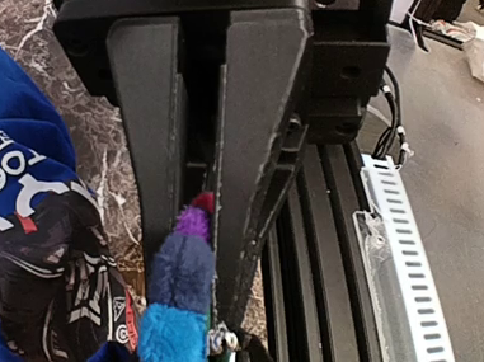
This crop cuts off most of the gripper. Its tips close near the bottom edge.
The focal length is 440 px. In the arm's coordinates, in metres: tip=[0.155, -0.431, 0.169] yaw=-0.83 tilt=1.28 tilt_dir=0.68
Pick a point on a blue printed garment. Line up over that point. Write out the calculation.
Blue printed garment: pixel (15, 319)
Where the gripper would land: (190, 357)
Error right in the image: about -0.054 m
Error up in the image: about 0.028 m
Image right, in the arm's axes = (cos(yaw), sin(yaw)) = (cos(-0.83), sin(-0.83)) = (0.675, -0.738)
Image up, in the arm's axes = (-sin(yaw), cos(yaw)) = (0.738, 0.675)
Move = error right * image right + error up * image up = -0.054 * (0.675, -0.738) + 0.028 * (0.738, 0.675) = (-0.016, 0.059) m
New position = tip + move = (0.155, -0.431) + (-0.016, 0.059) = (0.139, -0.372) m
Length of the move = sqrt((-0.016)^2 + 0.059^2) = 0.061 m
Lined up before moving (within 0.02 m)? 0.061 >= 0.02, so no
